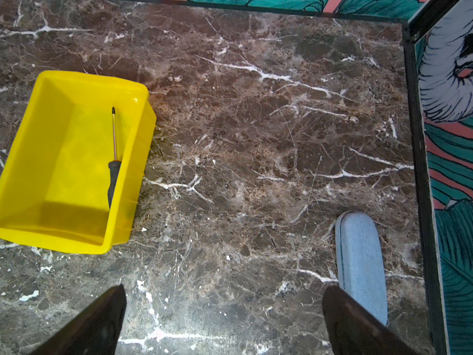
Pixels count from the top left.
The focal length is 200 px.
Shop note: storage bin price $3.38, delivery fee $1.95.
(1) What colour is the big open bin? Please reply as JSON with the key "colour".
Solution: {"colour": "yellow"}
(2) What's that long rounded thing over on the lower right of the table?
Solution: A blue-grey case
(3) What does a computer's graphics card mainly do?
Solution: Renders images for the display
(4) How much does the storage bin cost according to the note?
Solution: The storage bin costs $3.38.
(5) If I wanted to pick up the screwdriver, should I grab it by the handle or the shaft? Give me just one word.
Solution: Handle
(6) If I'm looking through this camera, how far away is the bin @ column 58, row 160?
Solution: 35.2 cm
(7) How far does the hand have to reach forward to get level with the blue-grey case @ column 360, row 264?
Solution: 14.6 cm
